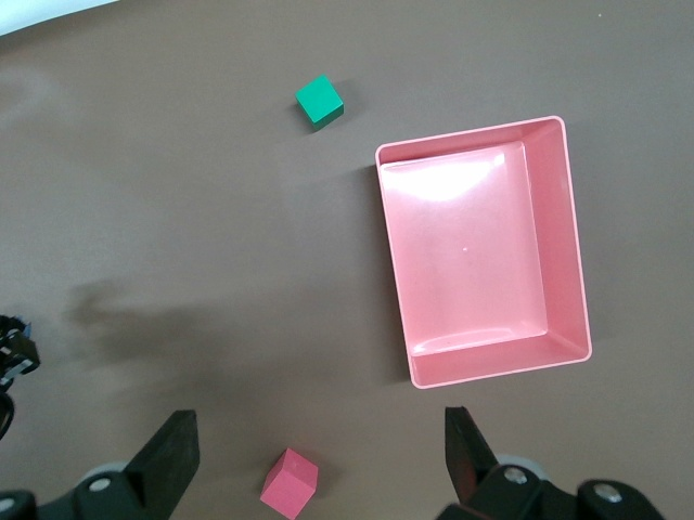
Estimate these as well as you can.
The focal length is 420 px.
- Grasp planning: width of the green cube at column 320, row 100? Tell me briefly.
- 2.0 inches
- Depth reading at the red cube at column 290, row 479? Tell me briefly.
- Roughly 23.8 inches.
- Quick check: how far is the green cube at column 320, row 100 from the pink bin at column 569, row 228? Tell me briefly.
- Roughly 14.8 inches in a straight line.
- please estimate depth for the green cube at column 320, row 100
Tell me briefly.
- That's 22.3 inches.
